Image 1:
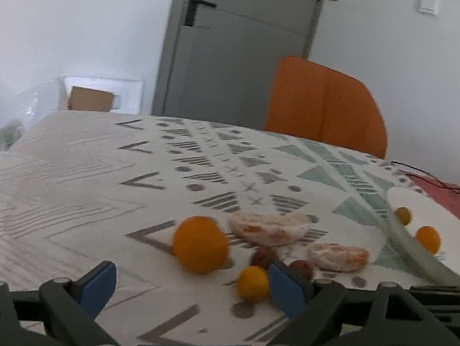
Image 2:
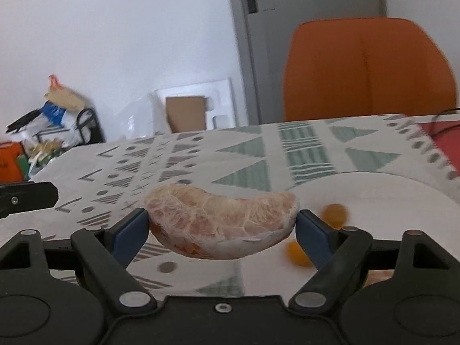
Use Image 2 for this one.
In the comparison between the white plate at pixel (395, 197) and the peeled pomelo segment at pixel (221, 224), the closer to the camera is the peeled pomelo segment.
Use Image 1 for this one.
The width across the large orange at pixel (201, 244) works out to 0.042 m.
